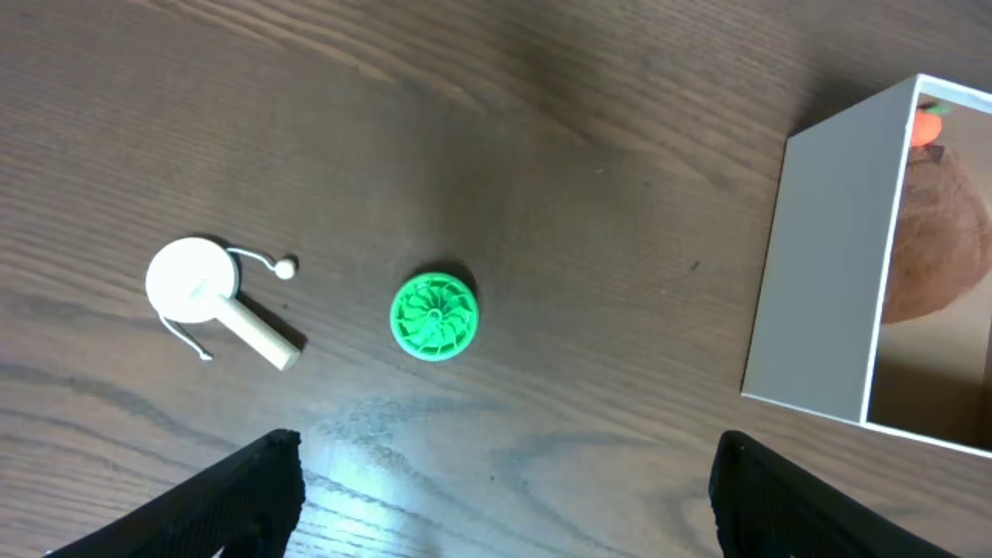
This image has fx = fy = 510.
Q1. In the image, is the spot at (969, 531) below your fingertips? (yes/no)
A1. Yes.

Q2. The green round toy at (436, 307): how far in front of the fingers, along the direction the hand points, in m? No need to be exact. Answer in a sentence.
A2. The remaining forward travel before the fingers are even with the green round toy at (436, 307) is 0.19 m.

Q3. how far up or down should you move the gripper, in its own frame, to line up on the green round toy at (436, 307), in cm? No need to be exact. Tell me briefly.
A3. The gripper should go 7 cm down.

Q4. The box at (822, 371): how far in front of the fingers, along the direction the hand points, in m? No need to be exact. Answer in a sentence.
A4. The remaining forward travel before the fingers are even with the box at (822, 371) is 0.15 m.

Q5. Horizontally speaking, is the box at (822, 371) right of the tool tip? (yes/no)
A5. Yes.

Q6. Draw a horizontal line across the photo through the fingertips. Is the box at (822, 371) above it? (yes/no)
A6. Yes.

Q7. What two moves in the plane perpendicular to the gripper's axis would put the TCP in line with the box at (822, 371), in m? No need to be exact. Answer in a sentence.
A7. Move the gripper 0.18 m to the right and 0.09 m down.

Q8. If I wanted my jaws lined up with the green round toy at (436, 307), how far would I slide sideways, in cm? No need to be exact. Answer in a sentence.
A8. The left/right gap between the gripper fingers and the green round toy at (436, 307) measures 4 cm to the left.

